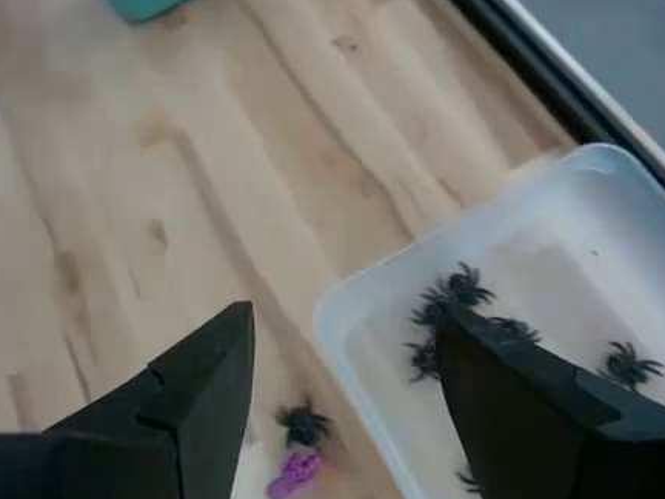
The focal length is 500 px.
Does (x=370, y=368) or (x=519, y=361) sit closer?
(x=519, y=361)

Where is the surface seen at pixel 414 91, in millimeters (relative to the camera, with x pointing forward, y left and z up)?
(363, -59, 114)

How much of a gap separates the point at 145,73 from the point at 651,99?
1220 mm

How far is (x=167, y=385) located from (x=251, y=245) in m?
0.26

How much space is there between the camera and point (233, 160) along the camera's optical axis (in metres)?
0.35

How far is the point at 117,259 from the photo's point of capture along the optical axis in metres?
0.33

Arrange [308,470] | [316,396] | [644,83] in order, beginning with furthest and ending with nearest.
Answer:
[644,83]
[316,396]
[308,470]

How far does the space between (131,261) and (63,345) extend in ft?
0.23

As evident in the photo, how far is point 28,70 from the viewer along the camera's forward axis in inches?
15.62

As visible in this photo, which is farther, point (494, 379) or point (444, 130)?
point (444, 130)

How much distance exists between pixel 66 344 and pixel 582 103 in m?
0.37

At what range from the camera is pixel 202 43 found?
392mm

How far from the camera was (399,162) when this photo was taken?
343 mm

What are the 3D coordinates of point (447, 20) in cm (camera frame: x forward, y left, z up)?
(38.3, -8.7, 17.4)

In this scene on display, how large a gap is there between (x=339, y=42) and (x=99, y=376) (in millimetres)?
293

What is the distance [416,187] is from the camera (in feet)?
1.10

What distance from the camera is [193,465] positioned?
0.06 meters

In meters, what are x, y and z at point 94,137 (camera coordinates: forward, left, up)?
(0.368, 0.181, 0.085)

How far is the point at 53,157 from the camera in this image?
14.35 inches

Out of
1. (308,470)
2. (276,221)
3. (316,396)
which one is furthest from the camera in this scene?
(276,221)

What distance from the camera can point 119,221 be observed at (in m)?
0.34

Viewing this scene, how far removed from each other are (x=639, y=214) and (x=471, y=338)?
275mm

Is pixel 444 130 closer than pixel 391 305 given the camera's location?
No
